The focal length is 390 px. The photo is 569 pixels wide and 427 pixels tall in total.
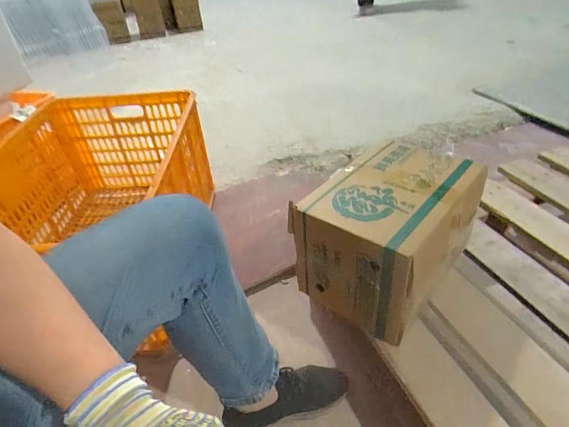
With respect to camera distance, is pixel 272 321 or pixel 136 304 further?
pixel 272 321

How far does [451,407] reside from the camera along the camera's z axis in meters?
0.565

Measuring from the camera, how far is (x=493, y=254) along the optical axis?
0.797m

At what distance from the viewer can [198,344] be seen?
19.90 inches

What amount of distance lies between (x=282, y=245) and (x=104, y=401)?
785mm

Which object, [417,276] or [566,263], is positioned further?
[566,263]

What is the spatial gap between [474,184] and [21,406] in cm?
69.0

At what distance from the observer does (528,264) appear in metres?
0.774

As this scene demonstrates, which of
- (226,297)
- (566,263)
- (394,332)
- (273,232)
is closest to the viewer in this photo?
(226,297)

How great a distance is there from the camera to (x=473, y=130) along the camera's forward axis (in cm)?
157.9

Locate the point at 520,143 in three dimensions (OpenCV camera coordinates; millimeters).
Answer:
(881, -264, 1455)

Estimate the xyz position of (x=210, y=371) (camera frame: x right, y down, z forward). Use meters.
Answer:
(-0.104, 0.223, 0.547)

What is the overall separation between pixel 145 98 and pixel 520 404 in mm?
1027

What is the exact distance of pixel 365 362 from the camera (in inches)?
28.74

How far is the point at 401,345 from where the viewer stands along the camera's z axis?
64.1 centimetres

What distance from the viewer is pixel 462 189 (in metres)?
0.652

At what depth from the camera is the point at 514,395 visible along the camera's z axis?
0.567 metres

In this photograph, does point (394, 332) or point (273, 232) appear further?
point (273, 232)

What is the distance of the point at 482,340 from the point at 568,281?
218 mm

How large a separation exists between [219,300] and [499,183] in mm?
869

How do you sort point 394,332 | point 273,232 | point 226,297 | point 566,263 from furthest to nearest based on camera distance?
point 273,232 > point 566,263 > point 394,332 > point 226,297

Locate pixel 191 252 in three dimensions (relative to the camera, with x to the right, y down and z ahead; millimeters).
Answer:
(-103, 43, 428)

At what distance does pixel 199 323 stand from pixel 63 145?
0.880 metres
